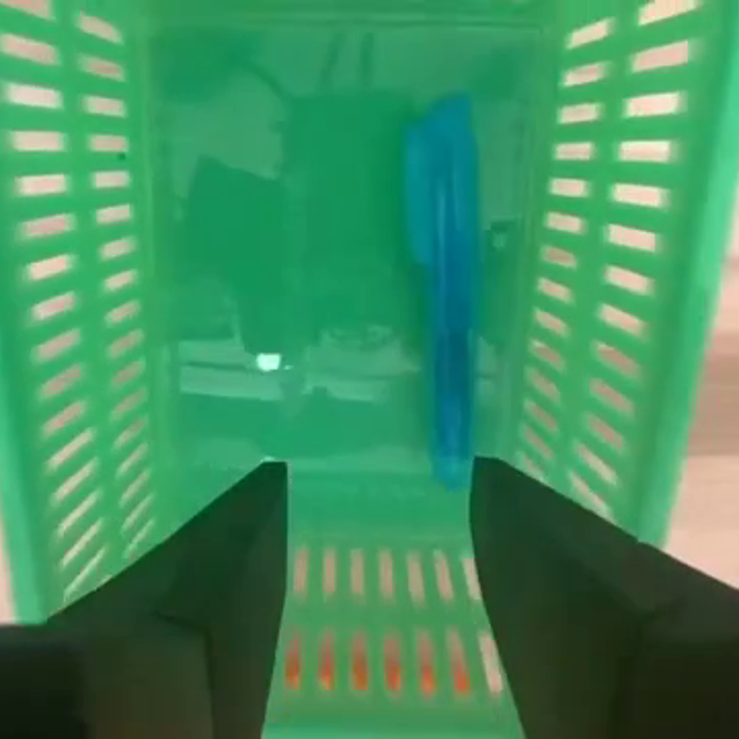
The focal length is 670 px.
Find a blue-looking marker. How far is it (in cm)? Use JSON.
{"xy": [444, 290], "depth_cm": 15.5}
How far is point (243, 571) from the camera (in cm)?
6.8
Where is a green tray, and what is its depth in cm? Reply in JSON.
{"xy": [83, 308], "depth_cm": 12.9}
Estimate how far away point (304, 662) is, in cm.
14.3
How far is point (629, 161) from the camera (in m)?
0.114
